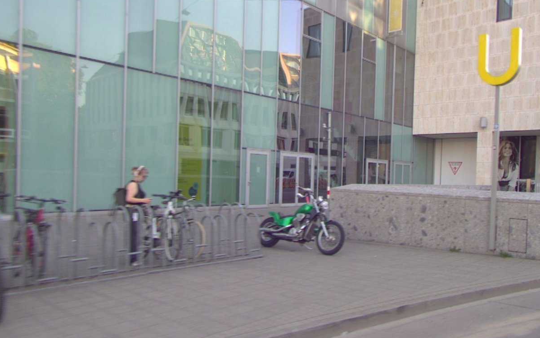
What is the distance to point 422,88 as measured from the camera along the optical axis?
28.1 meters

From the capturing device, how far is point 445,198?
9410 mm

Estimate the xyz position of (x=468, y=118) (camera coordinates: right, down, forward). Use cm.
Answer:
(1206, -293, 2672)

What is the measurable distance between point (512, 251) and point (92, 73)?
39.8 feet

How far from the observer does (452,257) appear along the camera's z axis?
321 inches

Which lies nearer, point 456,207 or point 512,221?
point 512,221

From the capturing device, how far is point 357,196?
36.0 feet

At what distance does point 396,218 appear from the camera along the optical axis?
10182mm

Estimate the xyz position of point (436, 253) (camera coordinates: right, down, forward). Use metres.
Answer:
(3.29, 1.59, 8.66)

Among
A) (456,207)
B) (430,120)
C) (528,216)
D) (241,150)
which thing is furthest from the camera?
(430,120)

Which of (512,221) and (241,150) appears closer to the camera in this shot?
(512,221)

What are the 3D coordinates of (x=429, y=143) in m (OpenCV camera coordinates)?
(10.89, -1.65, 30.04)

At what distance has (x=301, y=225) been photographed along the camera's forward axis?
9.23 metres

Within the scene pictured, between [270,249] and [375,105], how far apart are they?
58.0 ft

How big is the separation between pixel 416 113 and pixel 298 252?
2204 centimetres

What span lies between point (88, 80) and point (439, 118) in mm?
20849

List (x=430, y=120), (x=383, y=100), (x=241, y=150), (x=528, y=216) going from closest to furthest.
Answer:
(x=528, y=216)
(x=241, y=150)
(x=383, y=100)
(x=430, y=120)

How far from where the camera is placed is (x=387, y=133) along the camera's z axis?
30.1 meters

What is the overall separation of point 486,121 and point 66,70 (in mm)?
21549

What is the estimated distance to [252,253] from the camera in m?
8.63

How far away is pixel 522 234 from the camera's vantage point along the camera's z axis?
831 cm

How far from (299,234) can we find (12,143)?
8.53m

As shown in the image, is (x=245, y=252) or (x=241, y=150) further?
(x=241, y=150)
